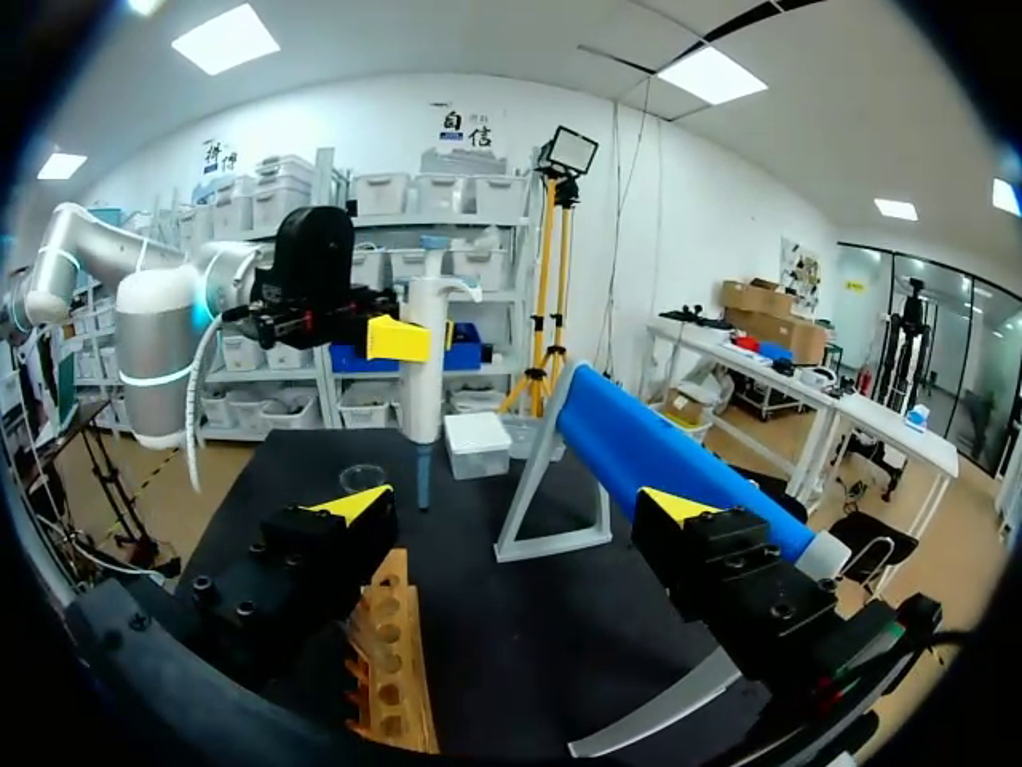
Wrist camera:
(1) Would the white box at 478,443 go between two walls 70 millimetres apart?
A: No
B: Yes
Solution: A
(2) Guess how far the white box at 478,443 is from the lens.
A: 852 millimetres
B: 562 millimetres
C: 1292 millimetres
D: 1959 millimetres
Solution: B
